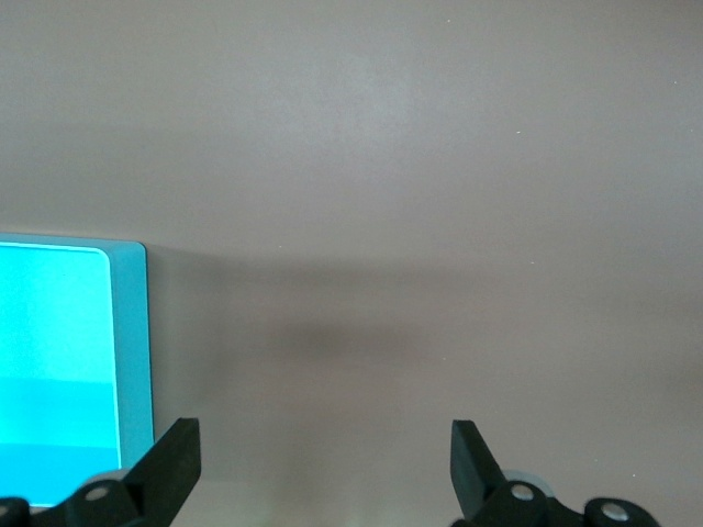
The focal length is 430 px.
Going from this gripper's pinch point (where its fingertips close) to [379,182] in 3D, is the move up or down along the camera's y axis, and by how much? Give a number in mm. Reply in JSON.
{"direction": "up", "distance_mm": 169}

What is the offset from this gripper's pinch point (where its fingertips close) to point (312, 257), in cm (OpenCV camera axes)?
(-4.4, -7.6, 38.7)

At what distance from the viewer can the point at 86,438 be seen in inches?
23.77

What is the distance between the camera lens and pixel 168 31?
0.495 meters

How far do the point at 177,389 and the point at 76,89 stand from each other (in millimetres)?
402

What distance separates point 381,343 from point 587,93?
40.2 cm

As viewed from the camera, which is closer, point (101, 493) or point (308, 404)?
point (101, 493)

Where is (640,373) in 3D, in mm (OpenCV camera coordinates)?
(398, 147, 587)

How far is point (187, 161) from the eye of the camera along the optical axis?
1.724ft

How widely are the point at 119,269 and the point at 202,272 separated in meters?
0.104

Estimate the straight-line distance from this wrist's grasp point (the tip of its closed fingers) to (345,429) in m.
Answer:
0.469

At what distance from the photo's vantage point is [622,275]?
1.830 feet

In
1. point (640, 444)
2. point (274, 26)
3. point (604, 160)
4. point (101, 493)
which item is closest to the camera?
point (101, 493)

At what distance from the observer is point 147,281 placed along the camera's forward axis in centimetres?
55.6

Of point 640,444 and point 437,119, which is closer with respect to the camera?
point 437,119

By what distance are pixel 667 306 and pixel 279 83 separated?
22.90 inches

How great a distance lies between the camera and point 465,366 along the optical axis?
0.583m

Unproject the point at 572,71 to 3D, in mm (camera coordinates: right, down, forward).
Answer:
(261, -235, 506)

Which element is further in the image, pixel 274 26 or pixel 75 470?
pixel 75 470

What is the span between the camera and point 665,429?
1.987 feet

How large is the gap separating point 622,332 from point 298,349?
0.441 meters

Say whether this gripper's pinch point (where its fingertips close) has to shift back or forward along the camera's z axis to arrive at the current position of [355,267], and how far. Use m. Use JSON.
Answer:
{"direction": "forward", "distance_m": 0.390}

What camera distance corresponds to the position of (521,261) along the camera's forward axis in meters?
0.553

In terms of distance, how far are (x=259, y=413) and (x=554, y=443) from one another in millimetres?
424

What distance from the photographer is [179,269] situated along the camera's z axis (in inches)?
21.78

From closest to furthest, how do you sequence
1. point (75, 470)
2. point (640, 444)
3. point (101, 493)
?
point (101, 493) → point (75, 470) → point (640, 444)

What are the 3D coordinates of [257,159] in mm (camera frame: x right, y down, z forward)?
(-120, -134, 525)
